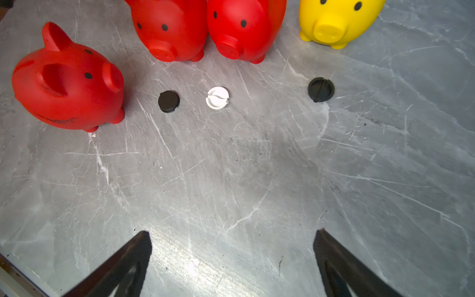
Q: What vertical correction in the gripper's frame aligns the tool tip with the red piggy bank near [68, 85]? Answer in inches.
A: up 2.3 inches
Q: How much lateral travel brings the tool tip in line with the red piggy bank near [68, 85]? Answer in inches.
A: left 7.6 inches
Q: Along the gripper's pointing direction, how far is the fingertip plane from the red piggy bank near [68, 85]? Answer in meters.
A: 0.139 meters
